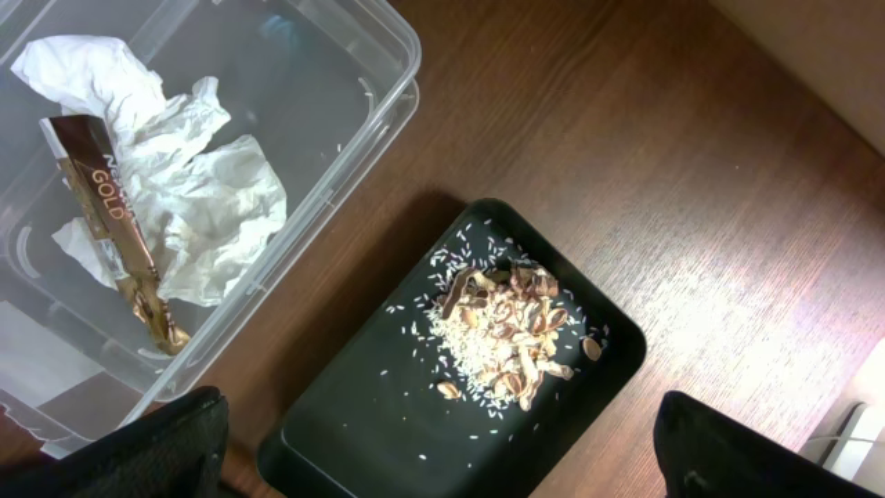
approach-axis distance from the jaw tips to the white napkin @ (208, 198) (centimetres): 23.7
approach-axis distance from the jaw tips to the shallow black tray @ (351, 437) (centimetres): 19.8
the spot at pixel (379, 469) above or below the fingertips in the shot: below
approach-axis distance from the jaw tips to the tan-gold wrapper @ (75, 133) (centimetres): 20.7
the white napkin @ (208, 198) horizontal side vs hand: left
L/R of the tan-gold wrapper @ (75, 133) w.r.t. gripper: left
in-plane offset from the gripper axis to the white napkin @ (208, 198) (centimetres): left: 16.9, down: 3.1
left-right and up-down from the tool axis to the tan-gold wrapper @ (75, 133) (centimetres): left: 22.7, up: 2.1
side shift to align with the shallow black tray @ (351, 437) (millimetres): left: 73
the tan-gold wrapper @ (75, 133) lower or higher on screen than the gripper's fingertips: higher
